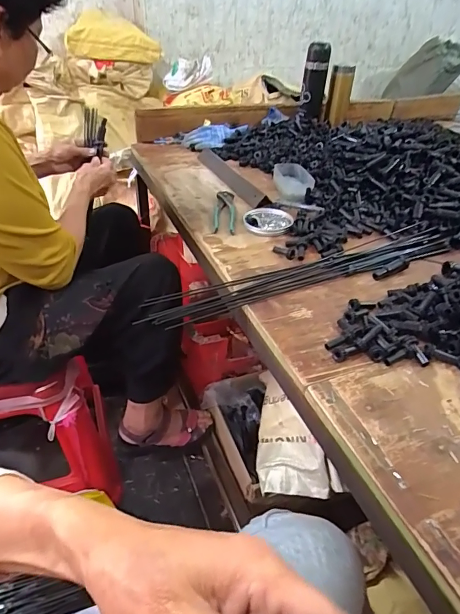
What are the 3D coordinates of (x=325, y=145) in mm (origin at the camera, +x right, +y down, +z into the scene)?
(222, -375, 974)

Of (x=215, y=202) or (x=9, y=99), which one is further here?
(x=9, y=99)

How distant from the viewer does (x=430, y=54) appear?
2260 mm

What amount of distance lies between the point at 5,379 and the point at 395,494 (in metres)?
0.666

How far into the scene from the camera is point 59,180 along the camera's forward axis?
170.7cm

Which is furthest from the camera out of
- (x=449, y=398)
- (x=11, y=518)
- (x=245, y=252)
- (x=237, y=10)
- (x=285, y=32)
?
(x=285, y=32)

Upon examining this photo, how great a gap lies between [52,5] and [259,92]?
1550 mm

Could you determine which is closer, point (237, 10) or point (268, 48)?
point (237, 10)

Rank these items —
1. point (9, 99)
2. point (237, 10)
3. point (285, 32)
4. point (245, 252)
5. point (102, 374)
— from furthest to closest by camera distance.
point (285, 32) > point (237, 10) > point (9, 99) > point (102, 374) > point (245, 252)

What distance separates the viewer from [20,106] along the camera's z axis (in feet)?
6.130

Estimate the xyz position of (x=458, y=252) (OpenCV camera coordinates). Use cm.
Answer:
(37.9, -9.0, 70.7)

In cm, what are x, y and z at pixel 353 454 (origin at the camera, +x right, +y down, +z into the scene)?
(11.8, 14.1, 40.4)

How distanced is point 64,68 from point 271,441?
6.219 ft

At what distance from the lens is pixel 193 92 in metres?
2.039

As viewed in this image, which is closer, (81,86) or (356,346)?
(356,346)

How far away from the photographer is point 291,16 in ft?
7.459

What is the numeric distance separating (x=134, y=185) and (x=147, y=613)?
1.140 m

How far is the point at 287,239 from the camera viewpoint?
0.716 meters

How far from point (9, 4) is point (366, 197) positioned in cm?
69.1

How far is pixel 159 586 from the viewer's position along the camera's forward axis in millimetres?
177

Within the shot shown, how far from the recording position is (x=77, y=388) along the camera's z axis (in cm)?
89.6

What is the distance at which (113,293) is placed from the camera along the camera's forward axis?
75.9 cm

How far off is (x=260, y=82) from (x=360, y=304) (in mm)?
1796
